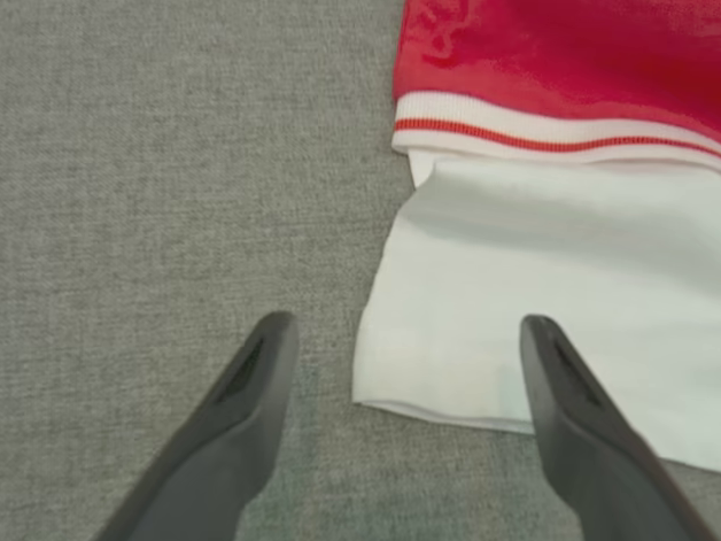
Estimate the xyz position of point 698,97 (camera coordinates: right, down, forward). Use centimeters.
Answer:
(9.5, -4.9, 15.5)

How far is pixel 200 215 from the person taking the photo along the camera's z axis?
0.148 metres

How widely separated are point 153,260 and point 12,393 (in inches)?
1.72

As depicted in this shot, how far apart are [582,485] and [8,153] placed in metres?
0.158

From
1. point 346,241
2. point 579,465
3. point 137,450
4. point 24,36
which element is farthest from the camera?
point 24,36

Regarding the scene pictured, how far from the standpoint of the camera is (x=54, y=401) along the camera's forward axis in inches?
5.06

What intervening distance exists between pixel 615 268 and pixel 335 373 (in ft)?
0.255

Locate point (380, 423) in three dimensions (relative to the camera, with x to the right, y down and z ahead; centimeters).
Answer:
(0.5, 3.6, 13.1)

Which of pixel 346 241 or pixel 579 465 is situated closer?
pixel 579 465

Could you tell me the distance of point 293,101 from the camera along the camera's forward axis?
0.164 m

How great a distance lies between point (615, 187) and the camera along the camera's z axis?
0.460 feet

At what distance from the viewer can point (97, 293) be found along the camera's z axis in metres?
0.139

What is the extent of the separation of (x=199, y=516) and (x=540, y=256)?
0.346ft

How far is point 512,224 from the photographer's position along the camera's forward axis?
14.3 centimetres

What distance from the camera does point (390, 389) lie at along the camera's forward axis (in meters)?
0.130

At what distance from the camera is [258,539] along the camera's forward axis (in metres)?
0.121

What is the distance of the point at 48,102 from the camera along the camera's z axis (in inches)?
6.27

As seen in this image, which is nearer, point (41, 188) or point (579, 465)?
point (579, 465)

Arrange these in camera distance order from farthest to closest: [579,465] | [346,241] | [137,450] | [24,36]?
[24,36]
[346,241]
[137,450]
[579,465]

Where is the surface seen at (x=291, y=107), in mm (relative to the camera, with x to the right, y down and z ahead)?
(-20, -46, 163)

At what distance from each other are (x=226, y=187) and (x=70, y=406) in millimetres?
65

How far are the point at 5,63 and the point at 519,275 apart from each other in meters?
0.155
